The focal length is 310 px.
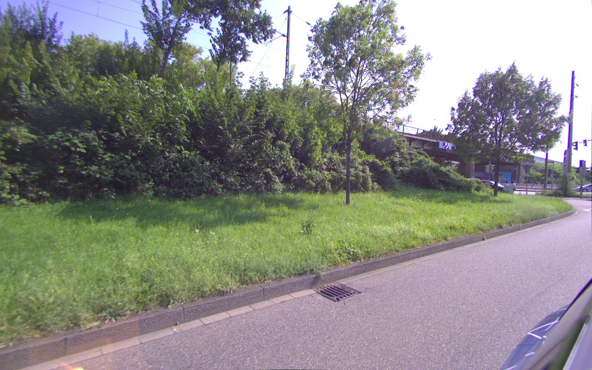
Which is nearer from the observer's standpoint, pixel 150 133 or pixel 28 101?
pixel 28 101

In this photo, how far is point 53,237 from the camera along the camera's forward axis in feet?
16.5

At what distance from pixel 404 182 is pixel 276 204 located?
12.9 meters

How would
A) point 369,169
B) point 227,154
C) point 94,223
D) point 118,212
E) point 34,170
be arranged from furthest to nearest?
point 369,169, point 227,154, point 34,170, point 118,212, point 94,223

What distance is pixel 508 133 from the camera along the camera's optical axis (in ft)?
61.9

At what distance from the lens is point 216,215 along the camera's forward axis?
749 cm

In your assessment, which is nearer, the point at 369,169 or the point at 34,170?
the point at 34,170

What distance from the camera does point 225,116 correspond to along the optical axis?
1143cm

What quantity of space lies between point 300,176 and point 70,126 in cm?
816

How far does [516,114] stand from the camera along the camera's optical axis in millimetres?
21573

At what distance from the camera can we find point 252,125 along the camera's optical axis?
1358cm

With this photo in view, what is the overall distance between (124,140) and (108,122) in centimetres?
80

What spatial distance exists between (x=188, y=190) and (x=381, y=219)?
5.97 meters

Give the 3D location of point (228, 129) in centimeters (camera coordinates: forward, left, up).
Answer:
(1173, 245, 191)

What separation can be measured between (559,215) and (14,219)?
18275 millimetres

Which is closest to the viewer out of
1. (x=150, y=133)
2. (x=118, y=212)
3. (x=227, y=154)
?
(x=118, y=212)

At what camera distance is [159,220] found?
646 cm

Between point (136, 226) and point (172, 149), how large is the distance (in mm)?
4781

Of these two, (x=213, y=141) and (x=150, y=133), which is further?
(x=213, y=141)

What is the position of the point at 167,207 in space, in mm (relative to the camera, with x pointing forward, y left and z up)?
(8237, 3339, -675)

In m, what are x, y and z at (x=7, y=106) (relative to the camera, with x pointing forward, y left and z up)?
(8.45, 7.85, 2.00)

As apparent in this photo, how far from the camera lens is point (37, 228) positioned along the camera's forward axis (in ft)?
18.1

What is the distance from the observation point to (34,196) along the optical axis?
730 centimetres
